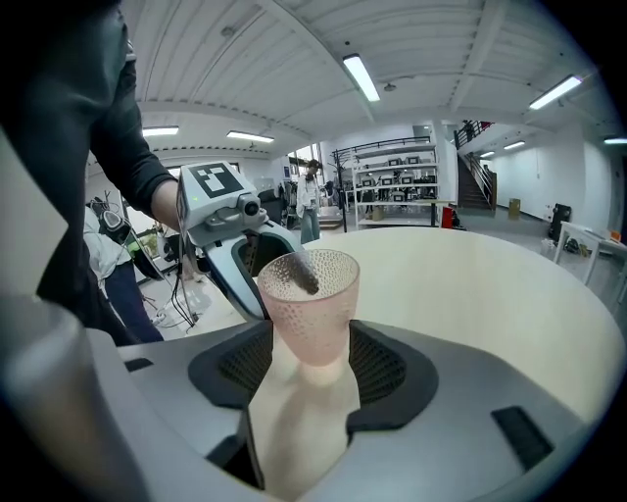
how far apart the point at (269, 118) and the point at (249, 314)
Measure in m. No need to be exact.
4.5 m

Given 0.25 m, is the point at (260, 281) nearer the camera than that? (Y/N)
Y

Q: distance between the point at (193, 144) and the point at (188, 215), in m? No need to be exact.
5.4 m

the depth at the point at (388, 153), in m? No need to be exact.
3.2 m

